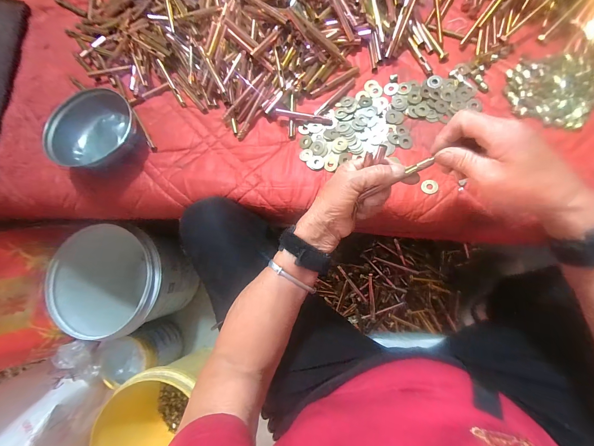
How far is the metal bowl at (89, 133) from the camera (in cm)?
41.2
